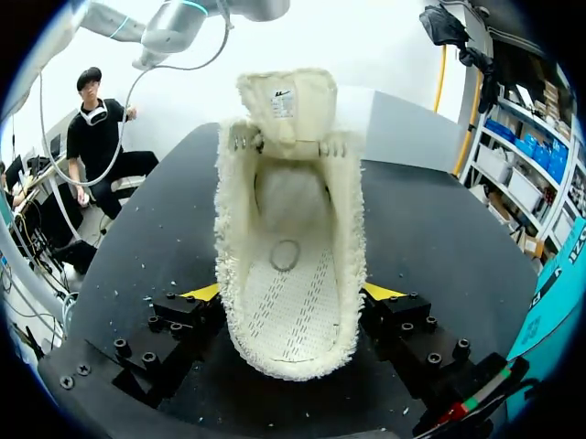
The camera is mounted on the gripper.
Is the separation between the spot at (193, 153) and the camera under 10 centimetres?
Answer:
No.
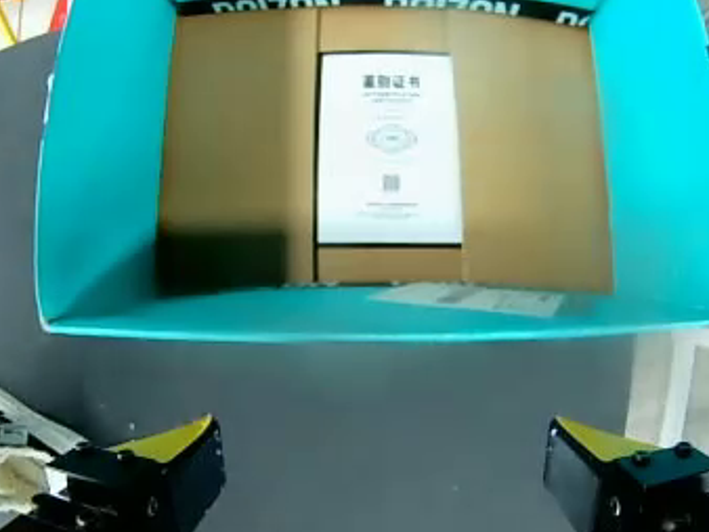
Is the separation between the spot at (387, 239) and the camera under 10 centimetres?
Answer:
No.
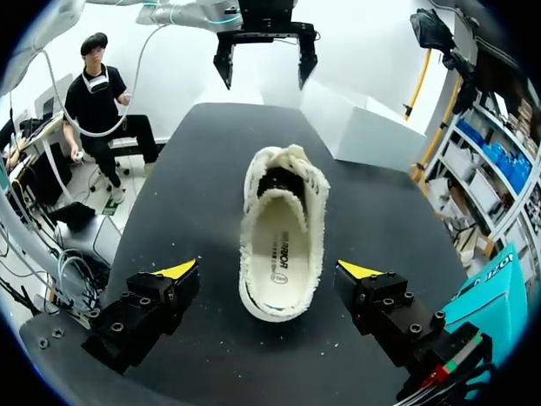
Is the separation between the spot at (350, 269) and the camera under 17 centimetres?
Answer:
Yes.
